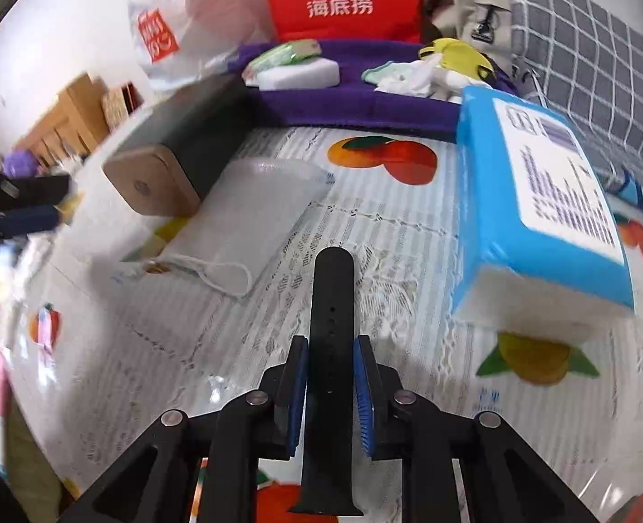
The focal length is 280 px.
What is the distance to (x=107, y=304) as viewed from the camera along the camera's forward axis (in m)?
0.162

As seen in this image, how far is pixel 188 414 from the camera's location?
11.8 centimetres

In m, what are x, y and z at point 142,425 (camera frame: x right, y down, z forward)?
(-0.103, 0.092, 0.115)

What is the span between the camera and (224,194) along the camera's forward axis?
201 millimetres

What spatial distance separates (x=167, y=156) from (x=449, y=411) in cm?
21.4

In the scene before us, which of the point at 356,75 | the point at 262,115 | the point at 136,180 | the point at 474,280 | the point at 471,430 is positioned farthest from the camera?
the point at 356,75

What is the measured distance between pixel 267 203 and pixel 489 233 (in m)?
0.143

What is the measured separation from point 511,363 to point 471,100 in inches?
6.26

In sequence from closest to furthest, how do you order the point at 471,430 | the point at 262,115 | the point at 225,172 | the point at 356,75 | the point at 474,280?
the point at 471,430
the point at 474,280
the point at 225,172
the point at 262,115
the point at 356,75

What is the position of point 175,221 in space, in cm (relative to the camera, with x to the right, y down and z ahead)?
(-11.3, -3.2, 19.5)

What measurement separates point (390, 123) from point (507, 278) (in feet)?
0.562

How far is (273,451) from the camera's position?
0.064m

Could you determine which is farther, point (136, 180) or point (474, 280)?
point (136, 180)

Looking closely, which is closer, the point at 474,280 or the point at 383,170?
the point at 474,280

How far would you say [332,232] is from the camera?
0.551ft

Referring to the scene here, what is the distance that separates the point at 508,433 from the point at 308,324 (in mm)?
104

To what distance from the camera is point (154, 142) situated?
151mm

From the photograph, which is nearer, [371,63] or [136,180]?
[136,180]

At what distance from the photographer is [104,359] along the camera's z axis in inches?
5.46

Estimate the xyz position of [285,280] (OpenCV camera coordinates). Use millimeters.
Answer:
(-20, 10, 153)

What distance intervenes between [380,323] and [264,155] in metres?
0.168

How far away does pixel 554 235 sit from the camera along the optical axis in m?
0.082

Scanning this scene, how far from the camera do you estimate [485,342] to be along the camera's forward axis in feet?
0.390
